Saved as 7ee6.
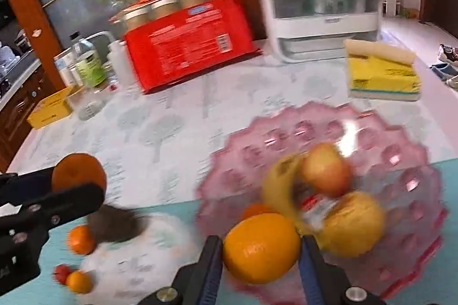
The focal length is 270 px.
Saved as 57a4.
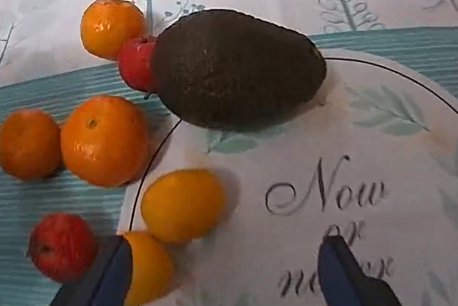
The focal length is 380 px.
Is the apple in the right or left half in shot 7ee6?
right
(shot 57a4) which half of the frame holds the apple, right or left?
left
